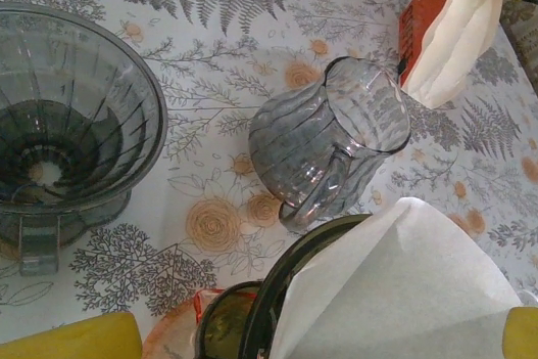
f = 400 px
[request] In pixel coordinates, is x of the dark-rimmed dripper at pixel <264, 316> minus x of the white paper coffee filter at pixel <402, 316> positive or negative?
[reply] Negative
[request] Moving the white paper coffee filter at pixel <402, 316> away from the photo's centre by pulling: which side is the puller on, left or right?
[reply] Right
